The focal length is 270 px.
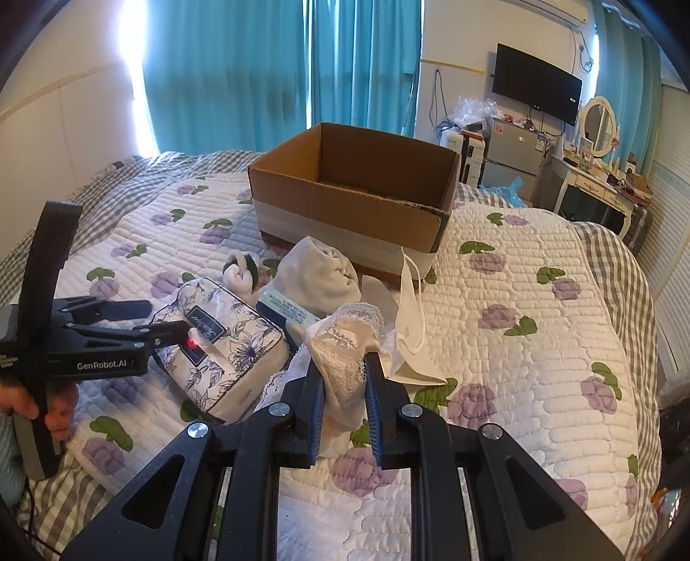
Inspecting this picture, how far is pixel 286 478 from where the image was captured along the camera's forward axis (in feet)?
0.52

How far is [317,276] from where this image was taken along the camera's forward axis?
22.1cm

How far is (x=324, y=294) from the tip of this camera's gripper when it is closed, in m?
0.10

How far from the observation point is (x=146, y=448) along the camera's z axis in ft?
0.48

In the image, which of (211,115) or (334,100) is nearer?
(211,115)

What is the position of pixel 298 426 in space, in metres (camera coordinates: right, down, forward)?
(-0.013, 0.039, 0.069)

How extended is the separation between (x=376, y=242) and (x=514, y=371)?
184 millimetres

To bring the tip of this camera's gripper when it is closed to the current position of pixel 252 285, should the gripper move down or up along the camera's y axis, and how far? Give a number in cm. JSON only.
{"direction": "up", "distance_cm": 4.1}

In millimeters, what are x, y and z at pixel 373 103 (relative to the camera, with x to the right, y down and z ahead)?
(234, -1510, 1770)

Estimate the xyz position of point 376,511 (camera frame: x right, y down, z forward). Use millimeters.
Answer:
(22, 153, 136)

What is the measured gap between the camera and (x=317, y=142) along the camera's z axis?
0.37 metres

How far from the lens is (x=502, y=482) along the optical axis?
41 millimetres

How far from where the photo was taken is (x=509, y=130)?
1230 millimetres

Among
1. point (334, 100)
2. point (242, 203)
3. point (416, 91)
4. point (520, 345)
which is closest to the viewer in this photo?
point (520, 345)

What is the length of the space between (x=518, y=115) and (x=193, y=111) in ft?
7.00

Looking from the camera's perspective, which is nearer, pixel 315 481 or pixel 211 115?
pixel 315 481

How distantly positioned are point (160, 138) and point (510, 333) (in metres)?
1.40

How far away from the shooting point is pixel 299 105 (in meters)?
1.78

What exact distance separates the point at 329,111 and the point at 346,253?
220.7cm

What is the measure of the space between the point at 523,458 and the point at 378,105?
234.5 cm

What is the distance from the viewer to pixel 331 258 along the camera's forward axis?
0.22 meters

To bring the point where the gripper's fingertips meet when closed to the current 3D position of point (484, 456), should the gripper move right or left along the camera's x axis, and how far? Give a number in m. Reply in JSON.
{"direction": "right", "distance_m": 0.034}

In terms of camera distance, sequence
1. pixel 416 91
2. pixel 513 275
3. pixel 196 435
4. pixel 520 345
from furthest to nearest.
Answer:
1. pixel 416 91
2. pixel 513 275
3. pixel 520 345
4. pixel 196 435

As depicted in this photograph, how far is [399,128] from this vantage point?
1886 mm

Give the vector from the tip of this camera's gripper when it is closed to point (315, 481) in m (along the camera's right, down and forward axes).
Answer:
(-0.022, 0.103, 0.027)

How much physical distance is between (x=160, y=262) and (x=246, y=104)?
4.947ft

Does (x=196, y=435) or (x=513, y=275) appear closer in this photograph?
(x=196, y=435)
